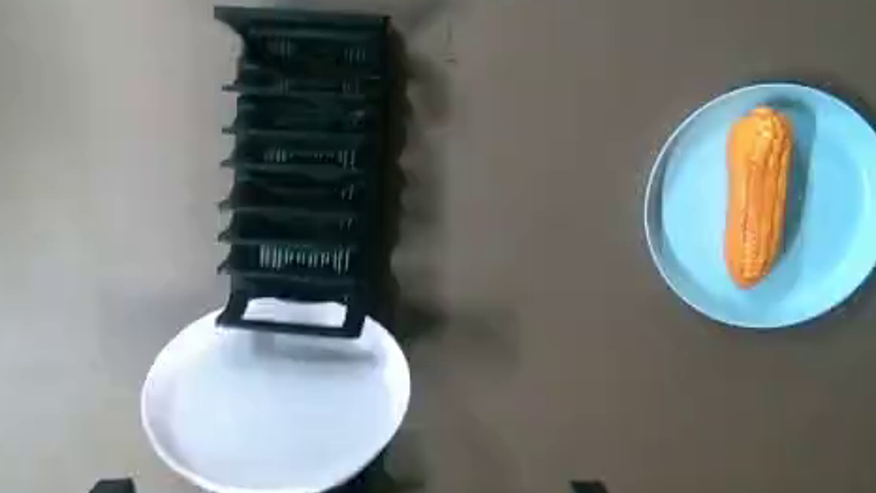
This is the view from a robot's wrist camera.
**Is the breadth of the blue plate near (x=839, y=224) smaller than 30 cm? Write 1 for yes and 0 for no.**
1

